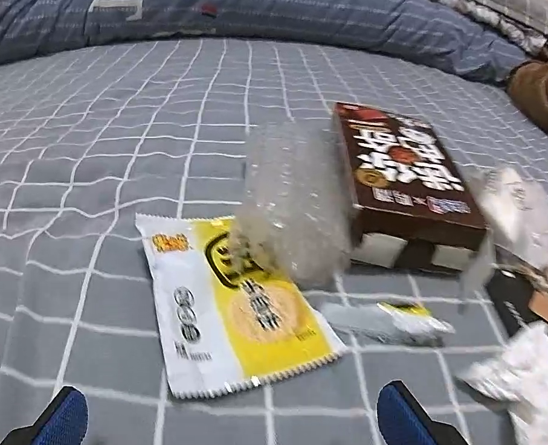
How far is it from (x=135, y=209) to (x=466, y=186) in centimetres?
23.2

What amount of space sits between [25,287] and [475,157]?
1.490 feet

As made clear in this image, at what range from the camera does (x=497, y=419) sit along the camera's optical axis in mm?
147

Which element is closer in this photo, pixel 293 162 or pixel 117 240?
pixel 117 240

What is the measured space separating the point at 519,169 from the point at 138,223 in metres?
0.449

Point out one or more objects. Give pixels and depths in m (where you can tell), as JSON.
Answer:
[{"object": "yellow-and-white snack wrapper", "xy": [234, 305], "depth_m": 0.187}, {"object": "small torn silver-and-yellow sachet", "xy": [391, 320], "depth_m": 0.186}, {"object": "clear crinkled plastic bag", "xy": [295, 209]}]

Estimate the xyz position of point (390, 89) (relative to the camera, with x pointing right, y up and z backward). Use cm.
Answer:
(19.8, 22.9, -58.0)

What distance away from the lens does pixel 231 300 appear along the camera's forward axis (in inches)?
7.46

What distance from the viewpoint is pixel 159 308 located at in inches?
6.63

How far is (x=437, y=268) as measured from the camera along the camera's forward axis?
224 mm

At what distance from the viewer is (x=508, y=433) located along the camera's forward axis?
14.0 cm

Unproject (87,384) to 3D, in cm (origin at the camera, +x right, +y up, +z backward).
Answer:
(-8.3, -7.1, -13.9)

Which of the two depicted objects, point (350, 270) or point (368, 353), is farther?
point (350, 270)

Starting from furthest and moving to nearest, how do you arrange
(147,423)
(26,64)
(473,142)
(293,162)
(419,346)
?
(26,64) > (473,142) > (293,162) > (419,346) > (147,423)

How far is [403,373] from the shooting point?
17.0cm

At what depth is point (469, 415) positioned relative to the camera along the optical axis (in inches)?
5.92

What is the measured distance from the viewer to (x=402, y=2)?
2.360 ft

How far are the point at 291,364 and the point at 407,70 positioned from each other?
2.435 feet
